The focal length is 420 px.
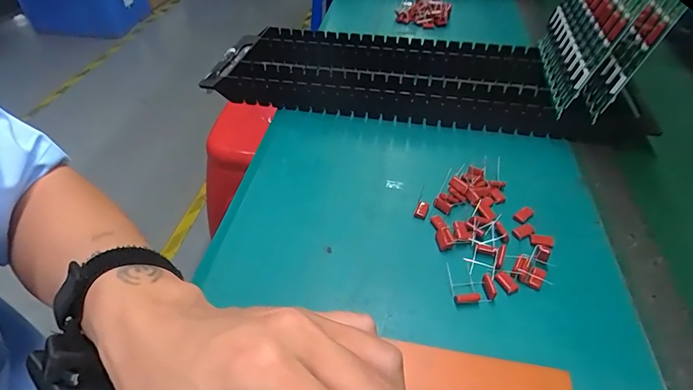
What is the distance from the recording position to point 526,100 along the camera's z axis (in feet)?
1.369

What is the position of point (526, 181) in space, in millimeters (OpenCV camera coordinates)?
(155, -12, 360)

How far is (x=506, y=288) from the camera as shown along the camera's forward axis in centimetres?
28.8

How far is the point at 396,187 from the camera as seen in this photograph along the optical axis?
0.368 metres

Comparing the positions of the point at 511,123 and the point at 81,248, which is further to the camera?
the point at 511,123

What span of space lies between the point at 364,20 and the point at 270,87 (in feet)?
1.120

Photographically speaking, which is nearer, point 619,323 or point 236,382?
point 236,382

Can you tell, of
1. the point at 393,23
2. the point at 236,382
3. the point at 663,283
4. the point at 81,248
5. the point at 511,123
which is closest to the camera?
the point at 236,382

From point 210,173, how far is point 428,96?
0.601 m

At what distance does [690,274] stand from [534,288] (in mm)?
124

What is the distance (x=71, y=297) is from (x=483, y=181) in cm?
30.4

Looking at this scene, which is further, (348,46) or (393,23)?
(393,23)

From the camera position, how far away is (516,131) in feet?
1.383

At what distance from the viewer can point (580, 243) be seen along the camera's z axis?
0.313 metres

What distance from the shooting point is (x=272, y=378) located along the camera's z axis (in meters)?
0.155

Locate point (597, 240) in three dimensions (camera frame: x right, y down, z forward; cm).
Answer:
(19.1, 3.5, 31.9)

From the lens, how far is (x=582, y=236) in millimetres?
318

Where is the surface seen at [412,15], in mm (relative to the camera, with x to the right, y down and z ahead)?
(99, -268, 622)

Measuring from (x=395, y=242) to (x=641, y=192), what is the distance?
8.92 inches

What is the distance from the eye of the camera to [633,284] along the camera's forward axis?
0.951 feet

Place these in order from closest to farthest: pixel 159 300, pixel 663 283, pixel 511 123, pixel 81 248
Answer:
pixel 159 300 → pixel 81 248 → pixel 663 283 → pixel 511 123

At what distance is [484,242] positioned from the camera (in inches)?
12.37

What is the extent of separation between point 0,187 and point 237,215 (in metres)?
0.155
